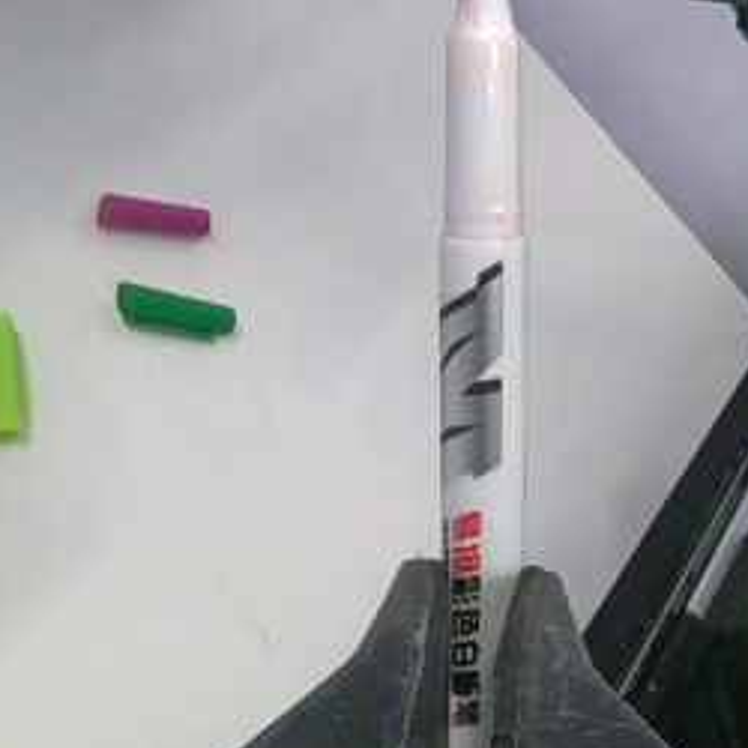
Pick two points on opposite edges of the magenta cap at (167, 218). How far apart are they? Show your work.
True size ≈ 4.1 cm
Edges: (96, 210), (209, 224)
Size in pixels = √((209 − 96)² + (224 − 210)²) = 114 px
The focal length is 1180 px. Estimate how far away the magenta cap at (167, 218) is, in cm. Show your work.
Depth = focal length × true size / size in pixels = 1180 × 4.1 / 114 = 42.4 cm
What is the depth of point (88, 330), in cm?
39.2
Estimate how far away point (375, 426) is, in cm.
45.7
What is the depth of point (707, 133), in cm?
68.8
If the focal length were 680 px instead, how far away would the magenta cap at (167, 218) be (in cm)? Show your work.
Depth = focal length × true size / size in pixels = 680 × 4.1 / 114 = 24.5 cm
